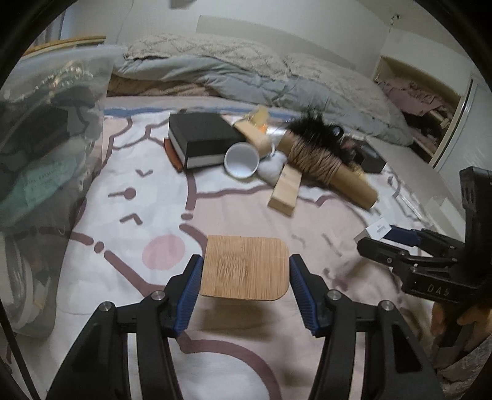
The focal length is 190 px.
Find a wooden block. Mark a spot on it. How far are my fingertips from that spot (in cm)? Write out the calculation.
Where the fingertips would meet: pixel (244, 259), depth ≈ 13.1 cm
Wooden block: pixel (284, 191), depth ≈ 25.3 cm
Ahead = object depth − fingertip depth = 25.3 − 13.1 = 12.2 cm
Right of the fingertips ≈ 5.5 cm
Down from the fingertips ≈ -6.1 cm
Straight-line distance = √(ahead² + right² + down²) = √(12.2² + 5.5² + (-6.1)²) = 14.7 cm
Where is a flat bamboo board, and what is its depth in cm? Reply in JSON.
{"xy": [246, 266], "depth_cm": 11.5}
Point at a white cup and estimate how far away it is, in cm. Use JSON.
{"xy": [241, 160], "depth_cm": 26.8}
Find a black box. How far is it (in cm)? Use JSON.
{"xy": [200, 138], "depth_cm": 24.0}
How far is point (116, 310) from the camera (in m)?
0.060
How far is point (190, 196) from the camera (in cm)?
23.4
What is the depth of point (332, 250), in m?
0.213
